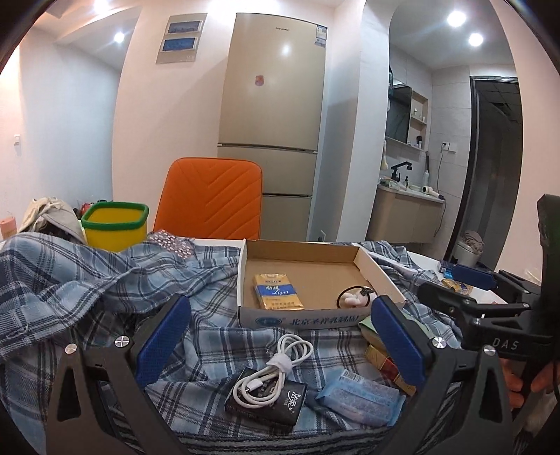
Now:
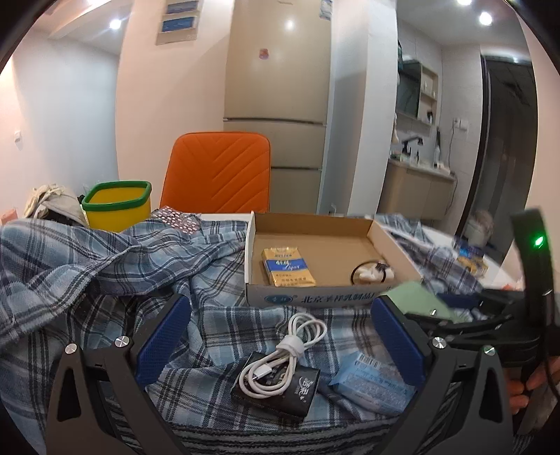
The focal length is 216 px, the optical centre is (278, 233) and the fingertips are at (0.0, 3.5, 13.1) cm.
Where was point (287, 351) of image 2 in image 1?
[276, 368]
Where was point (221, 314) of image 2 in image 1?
[215, 334]
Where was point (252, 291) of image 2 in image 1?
[244, 313]
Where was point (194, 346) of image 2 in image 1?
[190, 362]
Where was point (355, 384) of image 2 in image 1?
[340, 397]
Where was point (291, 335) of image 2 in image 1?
[280, 354]
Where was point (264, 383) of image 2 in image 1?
[256, 395]
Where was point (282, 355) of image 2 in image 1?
[272, 371]
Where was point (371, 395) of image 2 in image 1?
[355, 407]
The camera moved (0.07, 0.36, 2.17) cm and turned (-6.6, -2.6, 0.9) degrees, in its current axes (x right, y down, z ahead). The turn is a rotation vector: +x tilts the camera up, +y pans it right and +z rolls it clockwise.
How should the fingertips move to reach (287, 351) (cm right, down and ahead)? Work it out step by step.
In image 1: (276, 368)
Lens distortion: too large to triangulate
Depth by eye ≈ 16.4 cm
Right of the camera ≈ 0.7 cm
Down from the camera ≈ 10.1 cm
Offset = (right, down, depth) − fingertips = (0.7, 10.1, 16.4) − (0.0, 3.5, 13.1) = (0.7, 6.6, 3.3) cm
Between the fingers? no
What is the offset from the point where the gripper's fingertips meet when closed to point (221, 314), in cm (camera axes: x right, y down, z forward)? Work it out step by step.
In image 1: (215, 334)
Lens distortion: too large to triangulate
Depth by eye ≈ 20.3 cm
Right of the camera ≈ -5.9 cm
Down from the camera ≈ 8.2 cm
Offset = (right, down, depth) − fingertips = (-5.9, 8.2, 20.3) − (0.0, 3.5, 13.1) = (-5.9, 4.7, 7.2) cm
Between the fingers? no
